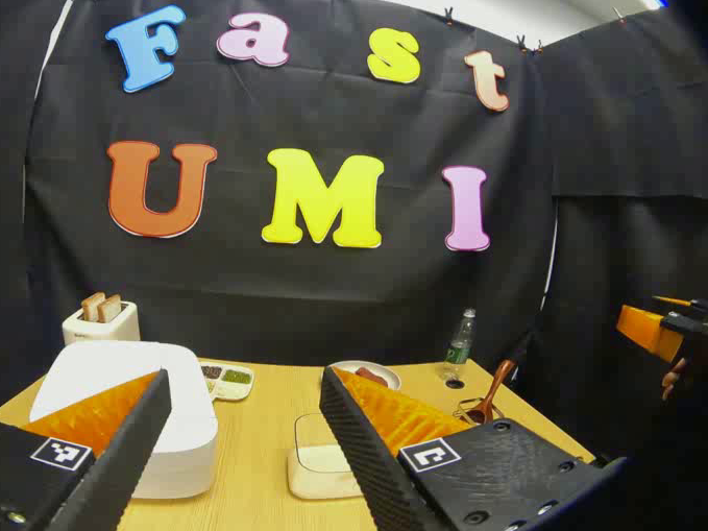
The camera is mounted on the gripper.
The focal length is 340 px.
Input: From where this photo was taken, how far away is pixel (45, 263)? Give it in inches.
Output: 25.2
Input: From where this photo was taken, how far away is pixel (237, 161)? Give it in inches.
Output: 31.8
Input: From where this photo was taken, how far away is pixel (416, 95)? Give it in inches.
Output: 35.2
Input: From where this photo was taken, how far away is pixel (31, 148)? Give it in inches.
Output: 21.2
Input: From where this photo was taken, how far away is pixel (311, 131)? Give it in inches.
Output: 33.4
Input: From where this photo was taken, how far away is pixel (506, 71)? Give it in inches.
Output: 35.4
